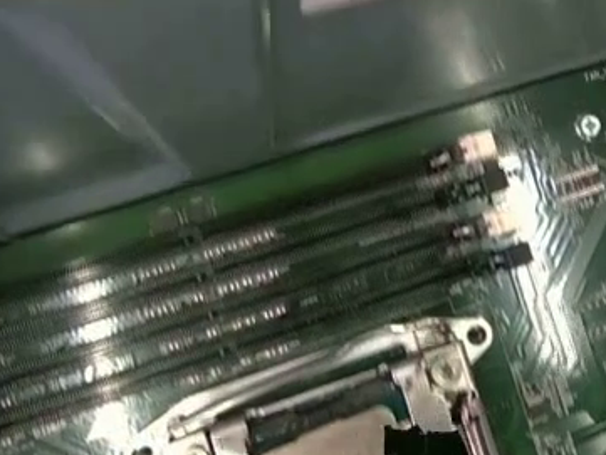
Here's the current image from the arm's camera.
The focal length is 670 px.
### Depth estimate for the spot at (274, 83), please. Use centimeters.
11.3 centimeters

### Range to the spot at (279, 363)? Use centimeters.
18.3 centimeters

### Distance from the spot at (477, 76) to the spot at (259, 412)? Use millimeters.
103 millimeters

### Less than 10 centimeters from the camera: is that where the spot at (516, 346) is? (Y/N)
N

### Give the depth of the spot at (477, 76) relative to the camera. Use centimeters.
15.9 centimeters

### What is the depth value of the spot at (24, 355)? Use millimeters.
180 millimeters

